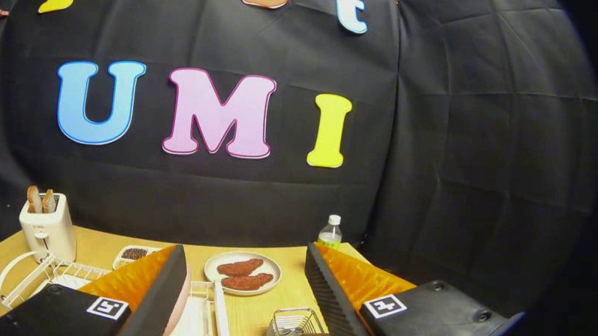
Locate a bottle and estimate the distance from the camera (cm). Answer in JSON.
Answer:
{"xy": [330, 234], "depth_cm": 59.0}

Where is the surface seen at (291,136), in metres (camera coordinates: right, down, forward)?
(-0.023, -0.122, 0.831)

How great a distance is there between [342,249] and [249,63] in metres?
0.777

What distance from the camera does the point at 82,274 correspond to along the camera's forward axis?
0.361m

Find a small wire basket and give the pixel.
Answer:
(291, 334)

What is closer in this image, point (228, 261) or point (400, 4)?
point (228, 261)

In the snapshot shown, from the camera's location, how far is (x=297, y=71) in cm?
79.5

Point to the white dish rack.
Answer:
(216,326)

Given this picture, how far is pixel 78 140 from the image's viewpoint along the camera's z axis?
53.0 centimetres

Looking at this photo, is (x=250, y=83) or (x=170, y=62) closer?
(x=170, y=62)

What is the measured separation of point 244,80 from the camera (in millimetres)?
722

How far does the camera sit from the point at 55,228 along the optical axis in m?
0.332

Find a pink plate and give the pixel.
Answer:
(172, 318)

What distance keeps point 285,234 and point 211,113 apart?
1.846 feet

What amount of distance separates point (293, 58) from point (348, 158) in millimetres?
474

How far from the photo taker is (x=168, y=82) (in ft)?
2.045

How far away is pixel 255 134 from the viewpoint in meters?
0.775

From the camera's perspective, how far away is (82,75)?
48.5 centimetres

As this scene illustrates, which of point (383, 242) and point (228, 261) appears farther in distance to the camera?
point (383, 242)

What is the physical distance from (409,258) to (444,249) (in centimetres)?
17.1

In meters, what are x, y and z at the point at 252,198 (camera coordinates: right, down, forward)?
(-0.153, 0.121, 0.817)
